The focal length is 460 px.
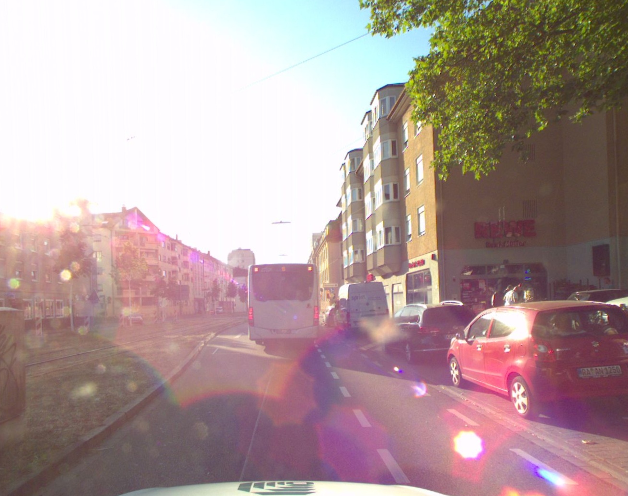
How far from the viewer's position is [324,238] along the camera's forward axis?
72.7 meters

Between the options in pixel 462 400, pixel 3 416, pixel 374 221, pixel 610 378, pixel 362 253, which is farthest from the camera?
pixel 362 253

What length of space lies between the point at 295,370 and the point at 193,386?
2953 mm

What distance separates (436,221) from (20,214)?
35.6m

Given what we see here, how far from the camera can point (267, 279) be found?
53.1 ft

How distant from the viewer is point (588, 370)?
5.85 meters

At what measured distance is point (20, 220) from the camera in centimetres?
3947

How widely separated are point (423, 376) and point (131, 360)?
25.7ft

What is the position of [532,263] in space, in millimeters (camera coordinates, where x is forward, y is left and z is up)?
(24483, -10797, -866)

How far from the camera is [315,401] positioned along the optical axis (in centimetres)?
736

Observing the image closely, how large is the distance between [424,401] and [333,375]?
3.22 m

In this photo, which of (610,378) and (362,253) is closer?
(610,378)

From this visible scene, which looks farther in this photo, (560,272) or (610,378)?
(560,272)

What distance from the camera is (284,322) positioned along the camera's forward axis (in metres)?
16.0

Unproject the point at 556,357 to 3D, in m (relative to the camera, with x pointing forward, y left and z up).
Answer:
(5.96, -2.98, -1.37)

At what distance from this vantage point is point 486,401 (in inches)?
282

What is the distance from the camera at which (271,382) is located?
9186mm

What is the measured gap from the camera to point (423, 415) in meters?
6.44

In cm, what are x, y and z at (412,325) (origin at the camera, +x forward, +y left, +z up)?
(1137, -232, -187)

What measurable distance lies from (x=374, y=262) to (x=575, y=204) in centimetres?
1359

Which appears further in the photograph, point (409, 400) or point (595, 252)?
point (595, 252)

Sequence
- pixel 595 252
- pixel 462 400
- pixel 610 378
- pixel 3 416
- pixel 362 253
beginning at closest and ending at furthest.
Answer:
pixel 3 416 → pixel 610 378 → pixel 462 400 → pixel 595 252 → pixel 362 253

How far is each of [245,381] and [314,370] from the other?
225 centimetres
